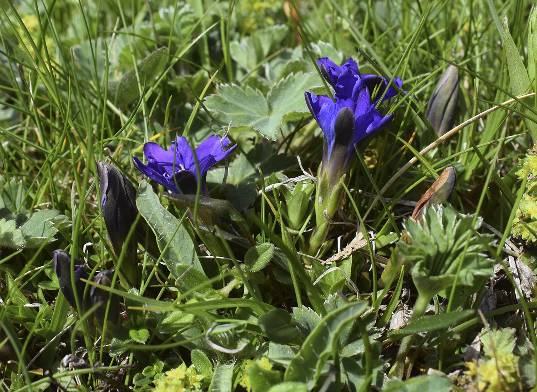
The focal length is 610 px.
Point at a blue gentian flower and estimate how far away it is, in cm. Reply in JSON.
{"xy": [343, 131], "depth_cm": 15.5}
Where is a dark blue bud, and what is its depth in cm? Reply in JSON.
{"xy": [116, 205], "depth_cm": 15.7}
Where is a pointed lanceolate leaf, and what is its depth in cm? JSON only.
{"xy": [167, 231], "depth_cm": 16.4}
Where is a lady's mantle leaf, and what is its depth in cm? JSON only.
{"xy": [263, 105], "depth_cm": 19.7}
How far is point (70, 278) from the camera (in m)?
0.146
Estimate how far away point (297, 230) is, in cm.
17.9
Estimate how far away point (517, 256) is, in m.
0.167
